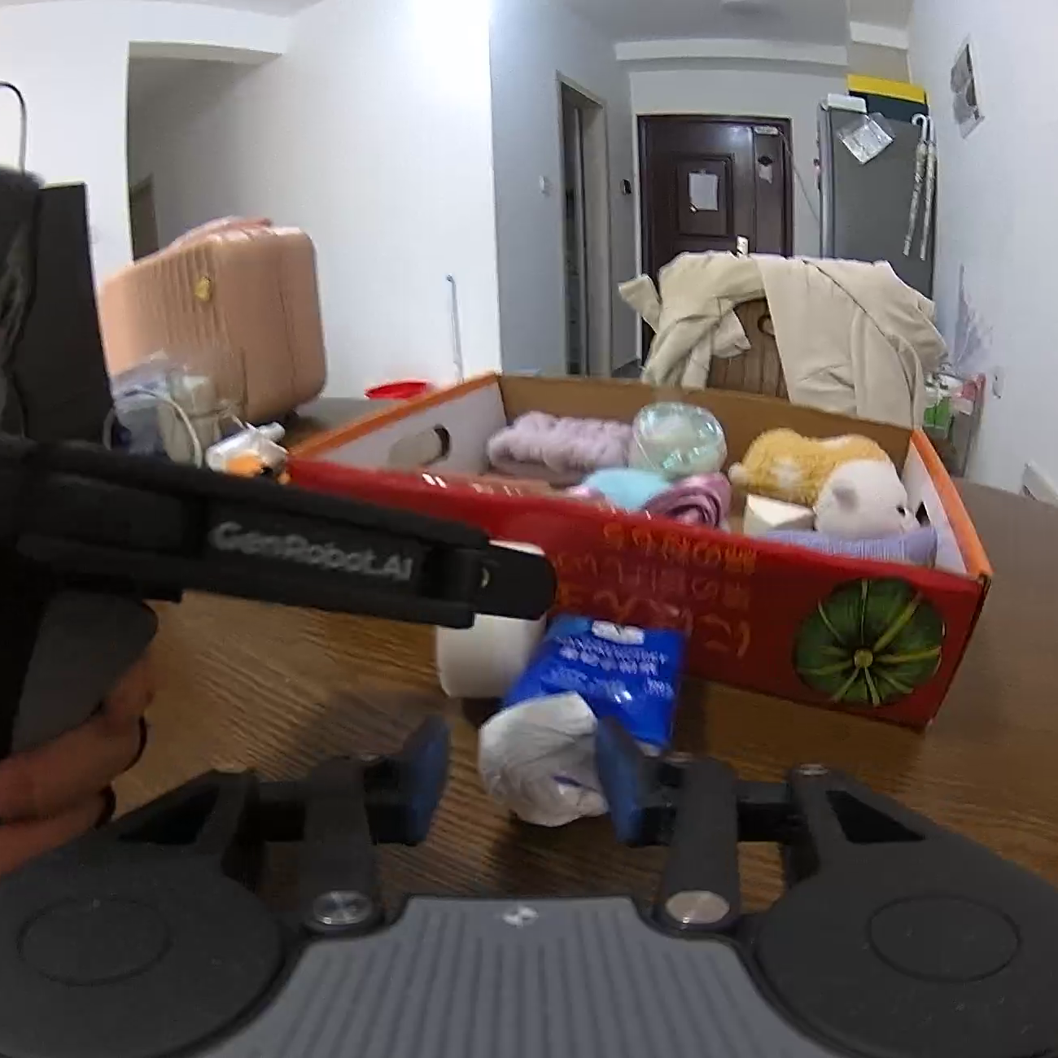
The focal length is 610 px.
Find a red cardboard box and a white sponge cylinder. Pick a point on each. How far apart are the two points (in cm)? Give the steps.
Red cardboard box: at (830, 595), depth ≈ 19.5 cm
White sponge cylinder: at (476, 664), depth ≈ 21.1 cm
Difference across the image ≈ 12.7 cm
Depth difference = 21.1 - 19.5 = 1.6 cm
Total distance = √(difference across the image² + depth difference²) = √(12.7² + 1.6²) = 12.8 cm
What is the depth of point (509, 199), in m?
2.484
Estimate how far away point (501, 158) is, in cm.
232.0
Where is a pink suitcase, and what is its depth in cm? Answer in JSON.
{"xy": [228, 318], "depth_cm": 53.0}
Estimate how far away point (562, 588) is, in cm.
25.2
